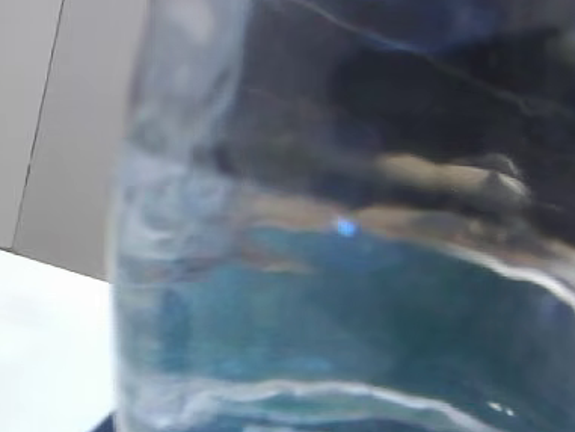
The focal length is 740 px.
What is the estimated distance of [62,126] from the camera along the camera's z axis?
1811 mm

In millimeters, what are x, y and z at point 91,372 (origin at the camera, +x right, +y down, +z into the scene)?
(-148, 119, 573)

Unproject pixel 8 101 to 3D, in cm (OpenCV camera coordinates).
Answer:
(-66.1, -27.0, 183.6)

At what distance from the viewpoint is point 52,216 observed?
73.99 inches

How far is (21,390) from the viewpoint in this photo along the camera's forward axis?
1.746 ft

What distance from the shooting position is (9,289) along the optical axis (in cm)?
64.6

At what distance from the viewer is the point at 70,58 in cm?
177.3

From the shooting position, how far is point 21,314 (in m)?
0.62

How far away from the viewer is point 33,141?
1.85 m

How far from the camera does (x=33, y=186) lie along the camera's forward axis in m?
1.87

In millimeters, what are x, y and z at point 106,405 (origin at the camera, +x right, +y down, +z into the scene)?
(-129, 136, 542)

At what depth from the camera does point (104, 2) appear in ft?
5.69
